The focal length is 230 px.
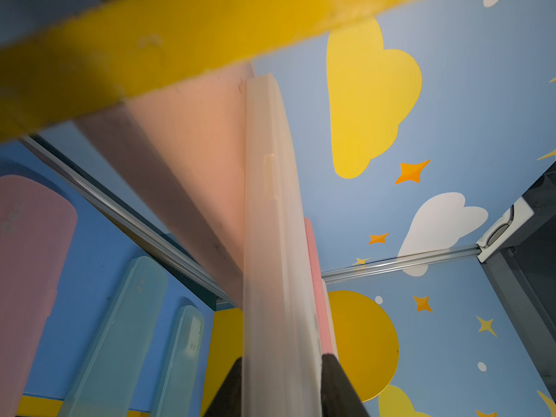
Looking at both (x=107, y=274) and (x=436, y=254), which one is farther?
(x=436, y=254)

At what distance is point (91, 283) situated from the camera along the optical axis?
30.0 cm

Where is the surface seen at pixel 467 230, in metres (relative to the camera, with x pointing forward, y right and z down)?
(0.664, 0.564, 0.063)

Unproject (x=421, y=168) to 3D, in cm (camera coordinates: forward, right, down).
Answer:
(45.6, 28.5, -7.2)

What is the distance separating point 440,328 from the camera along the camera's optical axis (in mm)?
676

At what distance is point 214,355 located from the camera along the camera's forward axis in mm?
495

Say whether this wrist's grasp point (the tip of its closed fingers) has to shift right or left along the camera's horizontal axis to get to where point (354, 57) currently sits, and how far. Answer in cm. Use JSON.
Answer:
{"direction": "right", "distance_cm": 9.3}

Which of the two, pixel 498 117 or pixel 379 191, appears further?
pixel 379 191

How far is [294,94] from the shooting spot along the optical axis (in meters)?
0.33

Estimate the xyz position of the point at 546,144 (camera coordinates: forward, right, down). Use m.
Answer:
(0.422, 0.499, -0.111)

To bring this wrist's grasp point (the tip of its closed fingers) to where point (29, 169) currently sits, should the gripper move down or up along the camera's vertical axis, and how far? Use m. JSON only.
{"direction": "up", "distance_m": 0.097}

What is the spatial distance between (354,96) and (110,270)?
0.41 metres

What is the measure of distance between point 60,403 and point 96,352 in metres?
0.05

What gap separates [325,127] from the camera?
0.38 m

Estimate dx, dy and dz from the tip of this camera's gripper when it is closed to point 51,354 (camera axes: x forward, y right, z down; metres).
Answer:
(0.153, -0.241, 0.085)

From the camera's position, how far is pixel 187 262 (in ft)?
2.02

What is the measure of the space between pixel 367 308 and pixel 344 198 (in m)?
0.22

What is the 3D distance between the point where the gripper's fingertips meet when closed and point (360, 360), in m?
0.41

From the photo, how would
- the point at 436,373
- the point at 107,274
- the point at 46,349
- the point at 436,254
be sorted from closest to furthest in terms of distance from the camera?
the point at 46,349
the point at 107,274
the point at 436,373
the point at 436,254

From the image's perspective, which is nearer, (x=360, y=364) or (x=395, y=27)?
(x=395, y=27)

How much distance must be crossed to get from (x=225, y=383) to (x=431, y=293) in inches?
34.11

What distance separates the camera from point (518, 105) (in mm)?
360

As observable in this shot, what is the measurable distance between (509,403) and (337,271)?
546 millimetres

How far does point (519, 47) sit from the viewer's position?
0.30 meters

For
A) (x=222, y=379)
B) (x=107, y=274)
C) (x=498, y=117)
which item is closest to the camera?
(x=107, y=274)

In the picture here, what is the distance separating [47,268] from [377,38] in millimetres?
428

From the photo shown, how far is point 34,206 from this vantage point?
0.24 metres
